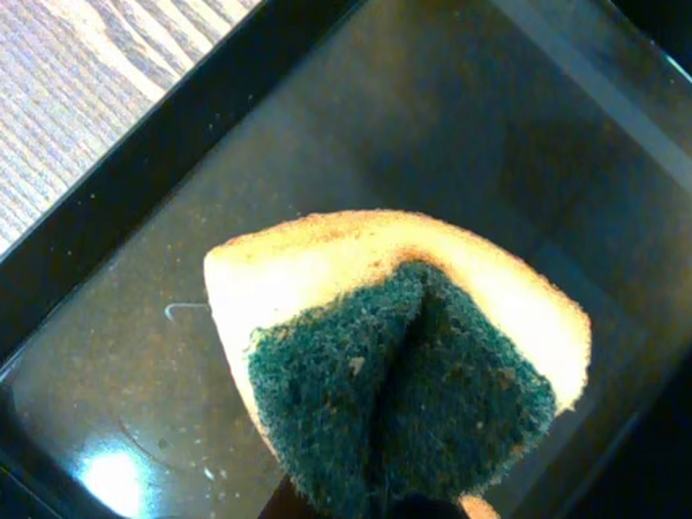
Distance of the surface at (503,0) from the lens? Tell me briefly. The camera is 190 mm from the surface at (503,0).
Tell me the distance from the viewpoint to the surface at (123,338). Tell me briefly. I'd say 168 mm.
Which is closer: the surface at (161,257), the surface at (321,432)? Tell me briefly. That's the surface at (321,432).
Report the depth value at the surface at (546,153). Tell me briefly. It's 187 mm away.
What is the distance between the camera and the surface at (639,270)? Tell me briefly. Depth: 188 mm.
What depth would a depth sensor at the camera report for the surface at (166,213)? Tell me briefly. Its depth is about 172 mm.
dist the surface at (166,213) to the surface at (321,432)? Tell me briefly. Approximately 123 mm.
